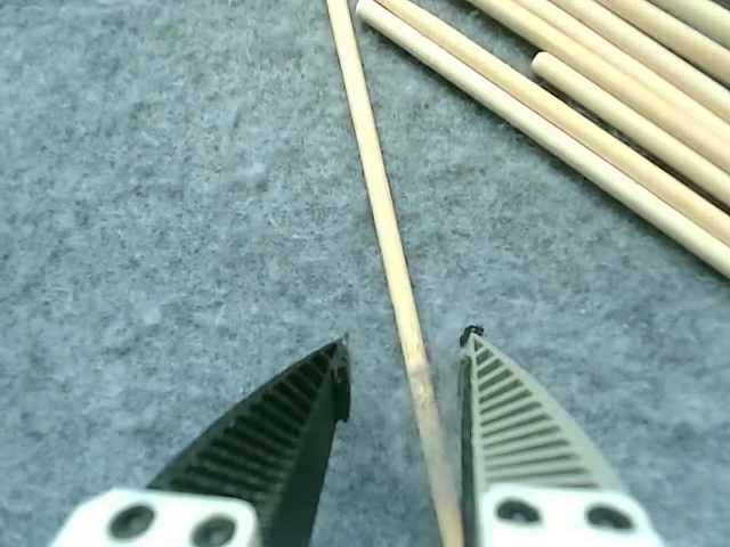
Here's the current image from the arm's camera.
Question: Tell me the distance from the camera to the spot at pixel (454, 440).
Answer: 13.2 cm

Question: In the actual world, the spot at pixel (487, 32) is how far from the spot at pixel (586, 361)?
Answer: 9.1 cm

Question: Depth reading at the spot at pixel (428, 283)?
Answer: 13.7 cm

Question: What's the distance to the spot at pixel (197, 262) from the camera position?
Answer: 14.7 cm

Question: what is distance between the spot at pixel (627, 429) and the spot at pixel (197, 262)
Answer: 12.1 cm

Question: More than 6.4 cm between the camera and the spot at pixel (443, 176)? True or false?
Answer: true

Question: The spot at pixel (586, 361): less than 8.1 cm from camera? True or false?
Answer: false

